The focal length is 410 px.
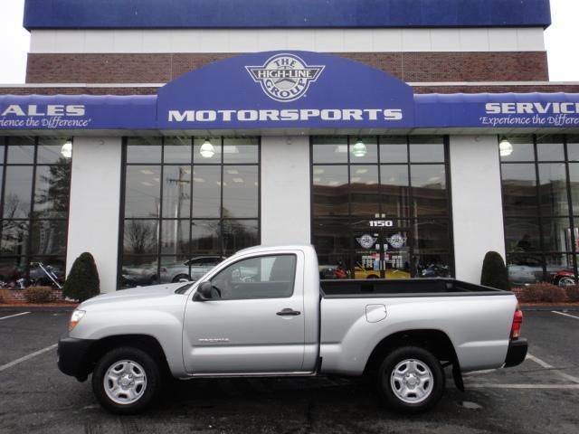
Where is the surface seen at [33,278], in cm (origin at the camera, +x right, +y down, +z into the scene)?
(-815, 197, 1293)

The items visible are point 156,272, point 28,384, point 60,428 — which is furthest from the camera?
point 156,272

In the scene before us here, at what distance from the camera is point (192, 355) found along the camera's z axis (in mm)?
4207

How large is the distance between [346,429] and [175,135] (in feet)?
35.7

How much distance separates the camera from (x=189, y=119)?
1188cm

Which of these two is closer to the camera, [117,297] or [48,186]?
[117,297]

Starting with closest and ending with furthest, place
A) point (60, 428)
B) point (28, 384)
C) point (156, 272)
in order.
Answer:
point (60, 428) < point (28, 384) < point (156, 272)

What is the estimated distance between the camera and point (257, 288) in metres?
4.63

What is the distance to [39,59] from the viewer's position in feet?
53.4

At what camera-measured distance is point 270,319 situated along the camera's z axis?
423 cm

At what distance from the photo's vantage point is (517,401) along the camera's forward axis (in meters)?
4.66

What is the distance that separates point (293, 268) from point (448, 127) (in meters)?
9.37

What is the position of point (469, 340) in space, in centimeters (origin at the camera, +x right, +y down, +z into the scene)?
(188, 128, 423)

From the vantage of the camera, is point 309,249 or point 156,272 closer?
point 309,249

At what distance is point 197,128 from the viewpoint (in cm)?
1192

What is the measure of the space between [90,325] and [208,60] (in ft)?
46.8

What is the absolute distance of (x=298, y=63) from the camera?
1215 cm

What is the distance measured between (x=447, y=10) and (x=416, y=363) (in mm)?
16423

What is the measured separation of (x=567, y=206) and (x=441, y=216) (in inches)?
163

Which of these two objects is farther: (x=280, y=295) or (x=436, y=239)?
(x=436, y=239)

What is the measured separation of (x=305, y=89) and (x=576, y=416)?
32.9ft

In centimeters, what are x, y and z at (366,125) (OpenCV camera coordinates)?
(226, -269, 1191)

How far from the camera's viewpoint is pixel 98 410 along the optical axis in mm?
4367
